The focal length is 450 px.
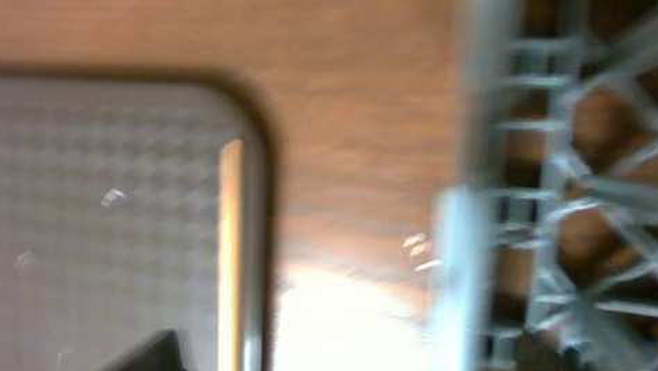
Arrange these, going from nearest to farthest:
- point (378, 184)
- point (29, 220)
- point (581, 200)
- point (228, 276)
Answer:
point (581, 200), point (378, 184), point (228, 276), point (29, 220)

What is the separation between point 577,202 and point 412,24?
0.383 feet

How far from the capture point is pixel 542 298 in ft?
0.668

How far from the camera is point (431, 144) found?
226 millimetres

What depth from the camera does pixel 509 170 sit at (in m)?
0.204

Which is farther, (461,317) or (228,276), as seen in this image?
(228,276)

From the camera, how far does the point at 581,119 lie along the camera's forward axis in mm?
201

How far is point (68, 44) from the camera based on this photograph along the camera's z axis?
0.283m

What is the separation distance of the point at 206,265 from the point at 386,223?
10.8cm

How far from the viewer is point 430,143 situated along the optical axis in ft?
0.743

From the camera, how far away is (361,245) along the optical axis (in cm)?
24.0

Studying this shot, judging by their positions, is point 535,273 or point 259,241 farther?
point 259,241

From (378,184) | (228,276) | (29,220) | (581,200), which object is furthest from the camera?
(29,220)

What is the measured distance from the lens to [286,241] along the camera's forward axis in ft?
0.825

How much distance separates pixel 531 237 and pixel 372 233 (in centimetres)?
7.9

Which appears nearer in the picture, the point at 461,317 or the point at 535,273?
the point at 461,317

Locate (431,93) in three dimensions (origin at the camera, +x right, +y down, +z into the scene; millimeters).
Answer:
(52, -46, 224)

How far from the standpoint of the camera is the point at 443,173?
8.88 inches

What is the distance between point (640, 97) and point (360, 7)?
13.8 cm

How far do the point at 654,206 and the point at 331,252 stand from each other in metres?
0.156

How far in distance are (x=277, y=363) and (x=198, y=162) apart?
124mm

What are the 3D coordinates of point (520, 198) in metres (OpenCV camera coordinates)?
(0.088, 0.006, 0.201)

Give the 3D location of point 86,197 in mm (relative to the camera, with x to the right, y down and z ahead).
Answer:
(-149, 8, 283)
